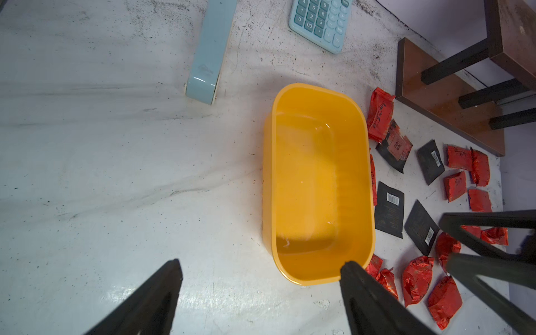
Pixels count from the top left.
fingertips to the yellow box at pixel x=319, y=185, forward component along the approach axis only?
[A] 31.5 inches
[B] 8.3 inches
[C] 16.2 inches
B

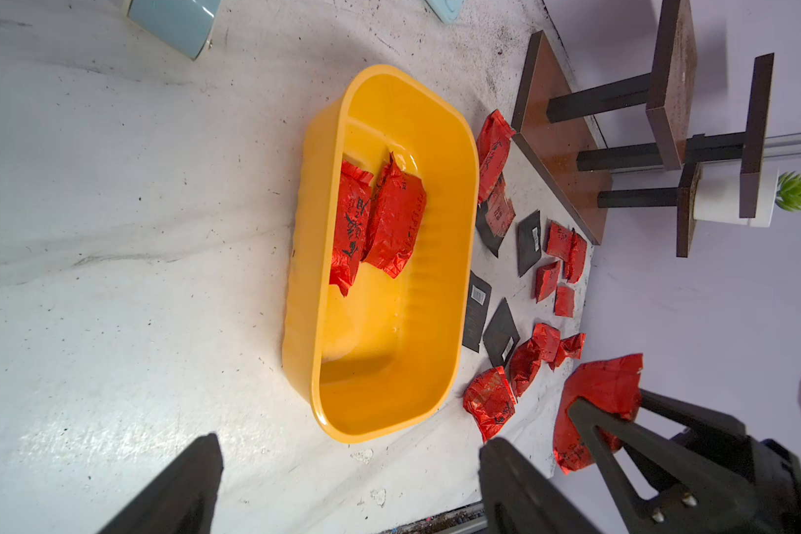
fingertips to the crinkled red tea bag at pixel x=600, y=401, forward component along the approach axis only?
[A] 2.0 inches
[B] 3.7 inches
B

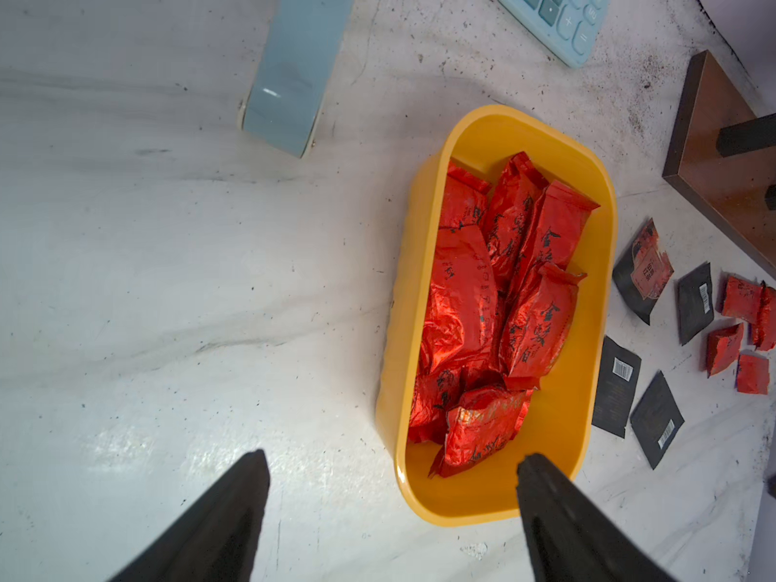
fingertips to the storage box at pixel x=564, y=442, forward component along the approach axis only?
[A] 19.3 inches
[B] 7.4 inches
[C] 11.9 inches
[D] 4.6 inches
D

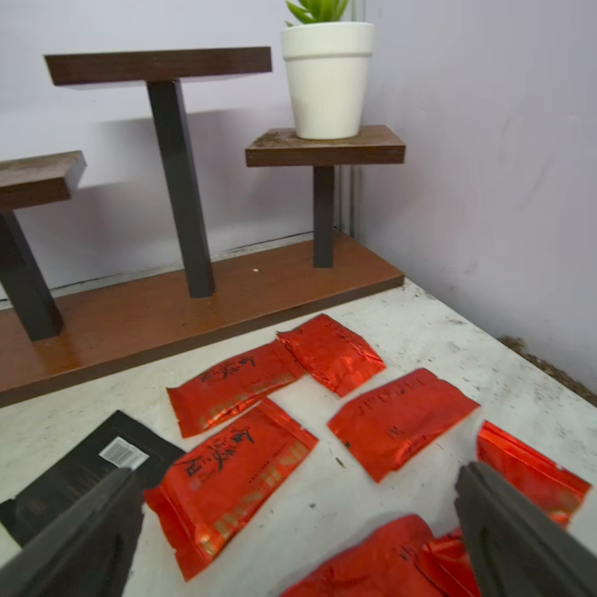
fingertips to the black sachet at pixel x=88, y=475, forward component along the approach axis only?
[A] 3.4 inches
[B] 8.2 inches
[C] 5.3 inches
[D] 2.2 inches
A

